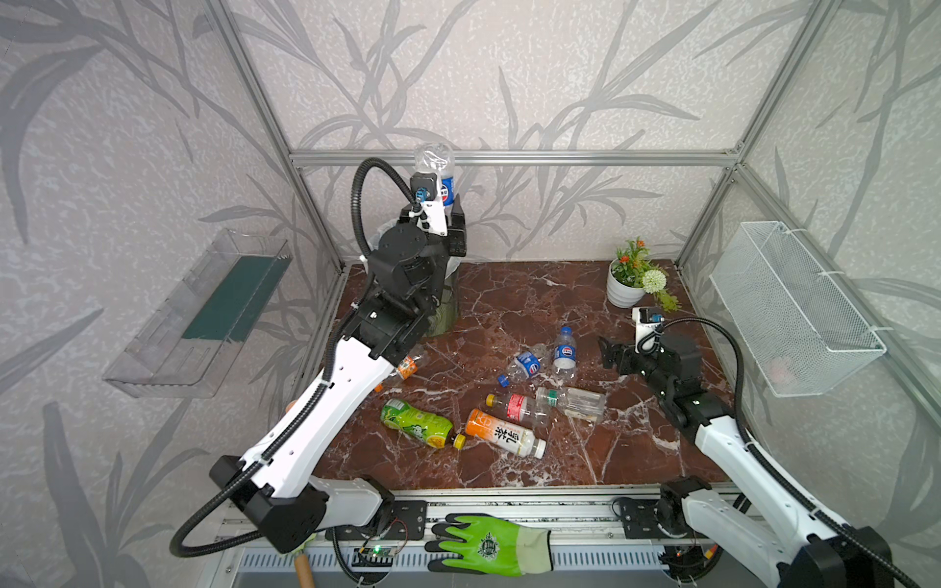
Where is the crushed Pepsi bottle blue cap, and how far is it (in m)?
(527, 364), 0.940 m
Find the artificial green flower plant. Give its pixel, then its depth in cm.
(633, 264), 100.9 cm
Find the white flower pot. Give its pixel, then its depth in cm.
(622, 295), 105.3 cm
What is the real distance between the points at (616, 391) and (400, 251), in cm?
74.1
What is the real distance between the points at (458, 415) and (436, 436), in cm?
9.7
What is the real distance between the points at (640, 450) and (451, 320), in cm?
58.2
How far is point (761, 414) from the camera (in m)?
0.916
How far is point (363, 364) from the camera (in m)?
0.432
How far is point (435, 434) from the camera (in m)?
0.820
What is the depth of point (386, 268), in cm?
40.6
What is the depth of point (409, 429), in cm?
82.5
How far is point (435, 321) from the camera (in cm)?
99.2
